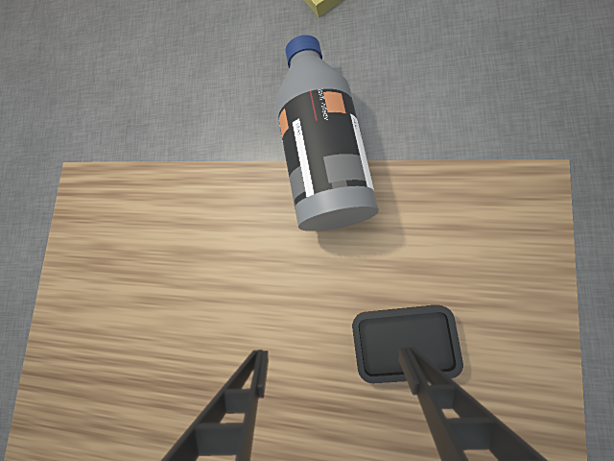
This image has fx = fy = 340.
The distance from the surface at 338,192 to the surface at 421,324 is 12.1 cm.
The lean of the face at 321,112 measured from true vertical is 79 deg.
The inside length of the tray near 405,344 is 6.5 cm.
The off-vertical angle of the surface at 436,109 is 90 deg.
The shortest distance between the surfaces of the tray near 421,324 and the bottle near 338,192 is 7.1 cm.
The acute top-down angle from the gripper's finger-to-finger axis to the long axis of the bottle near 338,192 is 80 deg.
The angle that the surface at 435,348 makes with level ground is 0 deg.
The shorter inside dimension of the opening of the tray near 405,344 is 4.1 cm.
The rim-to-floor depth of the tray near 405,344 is 0.9 cm.
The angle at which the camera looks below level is 75 deg.
